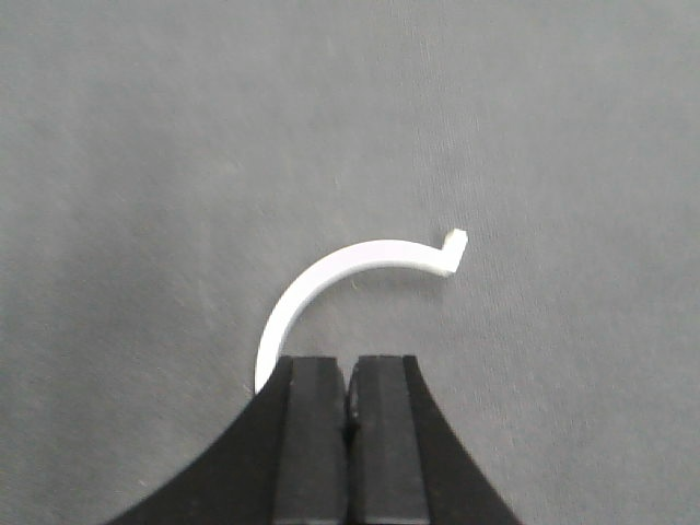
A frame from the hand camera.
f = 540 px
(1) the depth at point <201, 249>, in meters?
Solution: 0.339 meters
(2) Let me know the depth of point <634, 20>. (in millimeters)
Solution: 440 millimeters
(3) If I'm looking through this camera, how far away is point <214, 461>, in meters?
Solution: 0.077 meters
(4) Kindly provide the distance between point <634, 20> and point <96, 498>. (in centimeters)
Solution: 50.4 centimeters
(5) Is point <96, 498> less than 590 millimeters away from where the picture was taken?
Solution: Yes
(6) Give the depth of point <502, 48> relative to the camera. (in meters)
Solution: 0.417 meters
